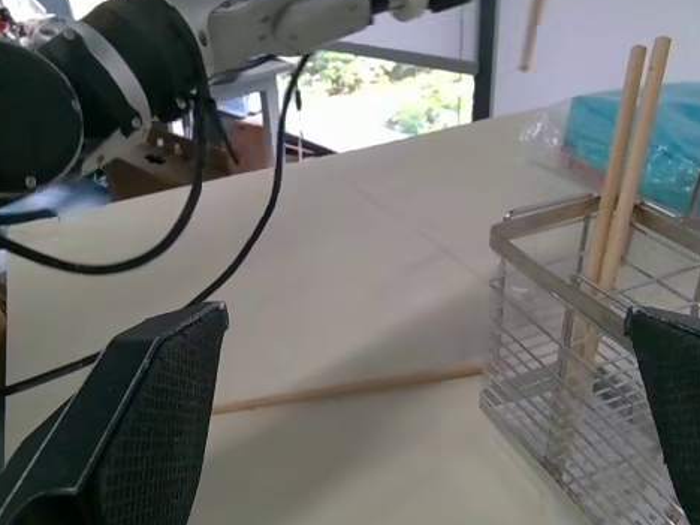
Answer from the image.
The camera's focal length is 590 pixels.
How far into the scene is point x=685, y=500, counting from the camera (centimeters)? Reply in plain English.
In camera coordinates, point x=685, y=500 has a depth of 8.2 centimeters.

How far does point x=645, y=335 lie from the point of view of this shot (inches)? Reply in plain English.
The estimated depth of point x=645, y=335 from the camera is 3.7 inches.

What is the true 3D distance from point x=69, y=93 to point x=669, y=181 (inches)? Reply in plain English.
A straight line from point x=69, y=93 to point x=669, y=181 would be 20.8 inches long.

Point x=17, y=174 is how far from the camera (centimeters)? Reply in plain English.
The camera is separated from point x=17, y=174 by 23.7 centimeters.

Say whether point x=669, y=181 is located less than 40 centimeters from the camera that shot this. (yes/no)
No

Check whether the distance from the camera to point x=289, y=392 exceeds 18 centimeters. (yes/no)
Yes

